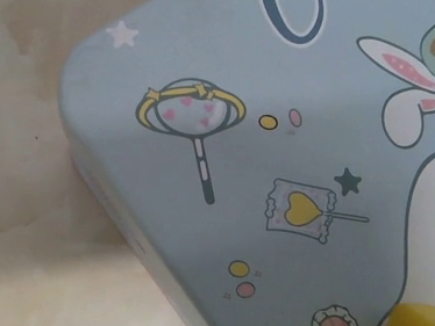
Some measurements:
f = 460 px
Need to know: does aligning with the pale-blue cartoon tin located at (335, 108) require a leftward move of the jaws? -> nope
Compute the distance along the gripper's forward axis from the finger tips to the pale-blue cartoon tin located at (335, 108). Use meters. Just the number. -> 0.024
